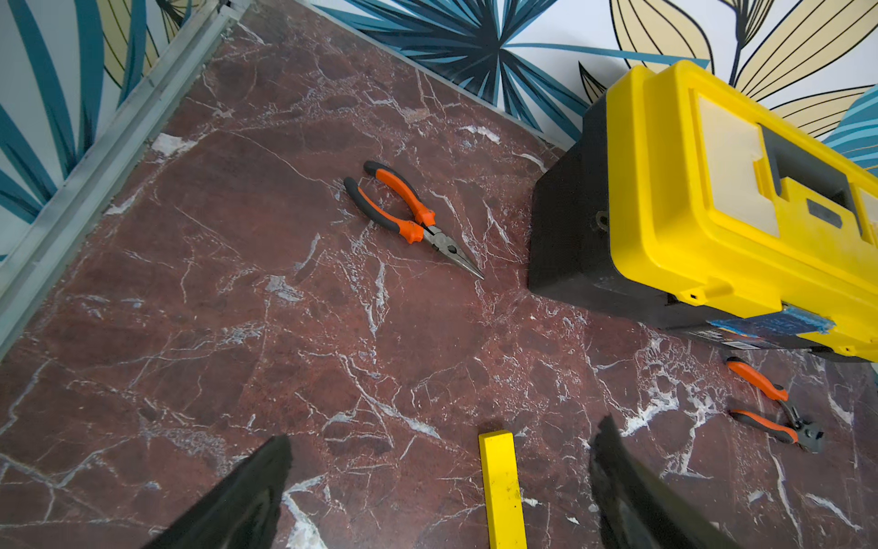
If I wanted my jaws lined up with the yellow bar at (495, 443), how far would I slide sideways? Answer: 2.1 inches to the right.
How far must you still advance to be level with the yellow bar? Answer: 4.9 inches.
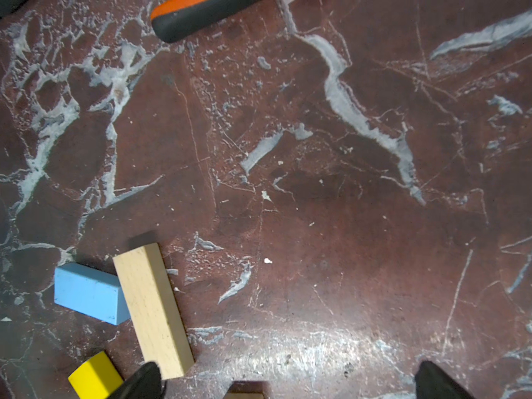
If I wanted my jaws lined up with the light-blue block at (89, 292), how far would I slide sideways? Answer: 5.9 inches to the left.
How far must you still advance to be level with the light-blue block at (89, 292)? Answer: 3.5 inches.
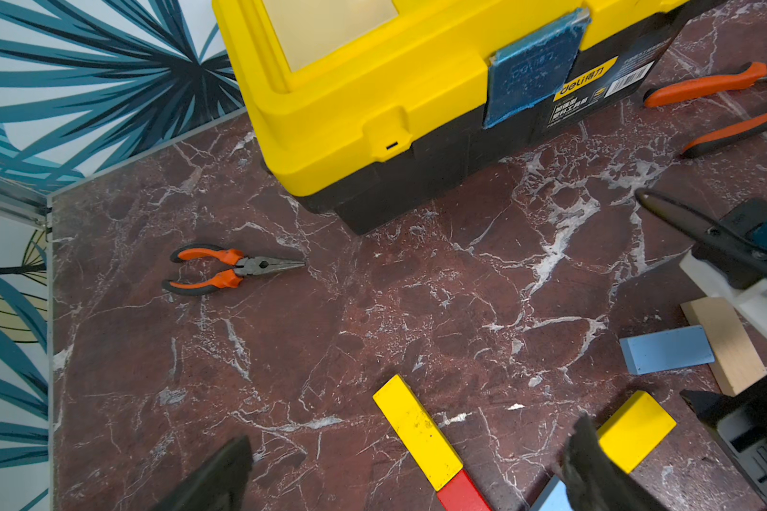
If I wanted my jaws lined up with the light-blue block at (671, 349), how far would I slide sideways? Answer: 8.7 inches to the right.
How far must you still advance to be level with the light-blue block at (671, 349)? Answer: 5.8 inches.
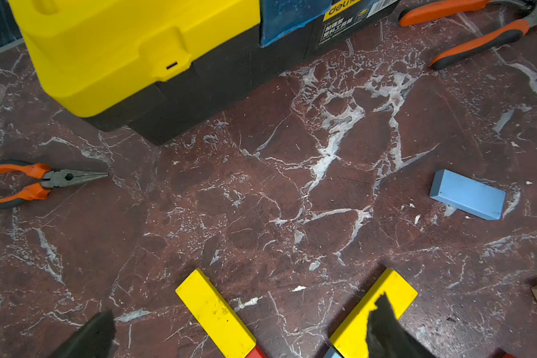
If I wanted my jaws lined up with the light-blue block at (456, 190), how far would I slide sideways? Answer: 8.7 inches to the right.
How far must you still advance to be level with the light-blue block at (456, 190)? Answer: 6.6 inches.
